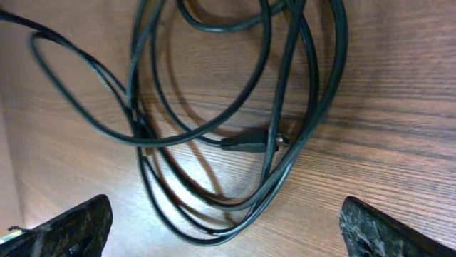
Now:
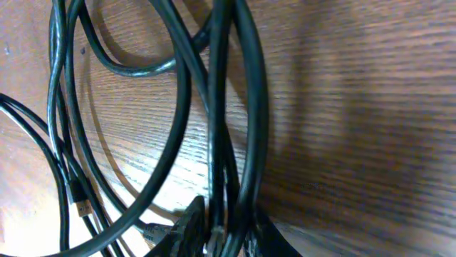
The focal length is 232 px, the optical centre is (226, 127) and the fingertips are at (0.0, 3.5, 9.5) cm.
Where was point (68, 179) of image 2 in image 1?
[137, 127]
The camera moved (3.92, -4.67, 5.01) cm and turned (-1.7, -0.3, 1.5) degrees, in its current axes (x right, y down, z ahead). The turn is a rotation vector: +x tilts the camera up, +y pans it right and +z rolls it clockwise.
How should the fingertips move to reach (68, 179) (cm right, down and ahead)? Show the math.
Match in image 1: (137, 127)
Lens distortion: small
Corrected for the turn = (137, 127) rotated by (1.7, 0.3, -1.5) degrees = (138, 122)
Shift in x = 138 − 68 = 70 px
Pixels from centre = 138 − 226 = -88 px
Depth = (focal length × move right − pixels from centre × move ahead) / shift = (232 × 3.92 − (-88) × 5.01) / 70 = (909.44 − (-440.88)) / 70 = 1350.32 / 70 = 19.3 cm
Right of the camera ≈ -13.3 cm
Down from the camera ≈ 4.4 cm
From the fingertips = (right, down, depth) − fingertips = (-13.3, 4.4, 19.3) − (0.0, 3.5, 9.5) = (-13.3, 0.9, 9.8) cm
Is that point where the fingertips would close? no
